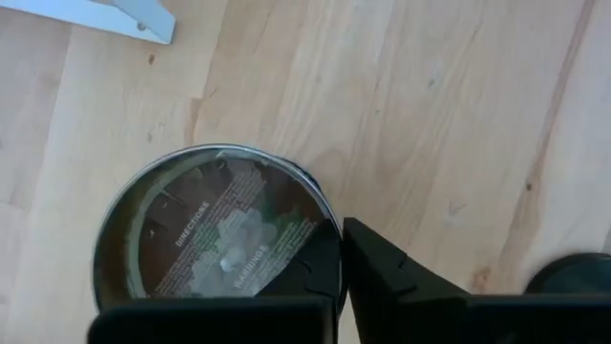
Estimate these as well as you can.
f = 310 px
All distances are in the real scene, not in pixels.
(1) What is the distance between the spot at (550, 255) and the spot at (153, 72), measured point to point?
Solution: 9.5 in
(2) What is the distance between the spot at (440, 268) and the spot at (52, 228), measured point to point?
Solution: 9.2 in
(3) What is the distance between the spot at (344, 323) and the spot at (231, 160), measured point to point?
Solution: 4.8 in
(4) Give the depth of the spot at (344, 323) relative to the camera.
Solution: 6.9 in
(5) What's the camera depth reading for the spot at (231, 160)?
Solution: 4.3 in
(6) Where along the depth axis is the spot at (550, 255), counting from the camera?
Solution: 6.4 in
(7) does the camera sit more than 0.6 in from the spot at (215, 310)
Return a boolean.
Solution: true
